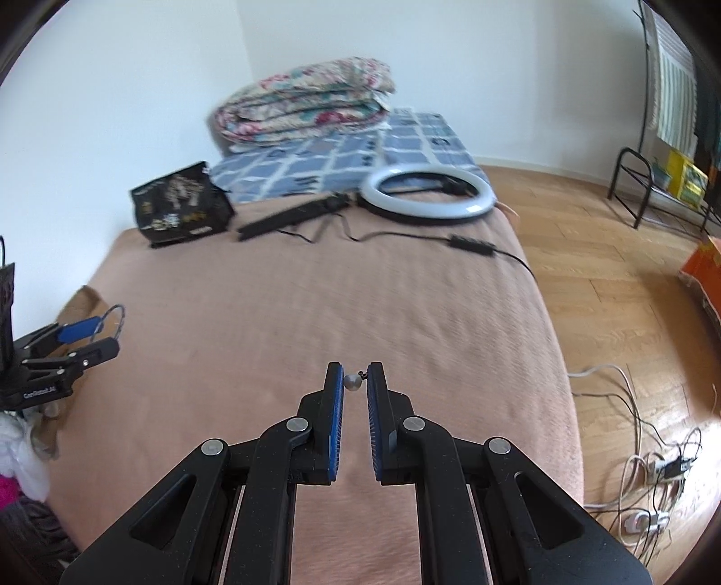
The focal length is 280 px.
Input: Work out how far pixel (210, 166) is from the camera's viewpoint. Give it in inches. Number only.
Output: 39.1
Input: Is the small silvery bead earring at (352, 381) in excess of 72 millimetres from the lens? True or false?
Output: true
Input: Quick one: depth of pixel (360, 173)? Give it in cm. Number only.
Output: 63.6
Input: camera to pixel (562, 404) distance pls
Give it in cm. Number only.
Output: 20.3
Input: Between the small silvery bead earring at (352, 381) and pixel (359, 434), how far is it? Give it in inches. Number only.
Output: 4.8
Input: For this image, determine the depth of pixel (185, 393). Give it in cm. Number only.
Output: 26.4
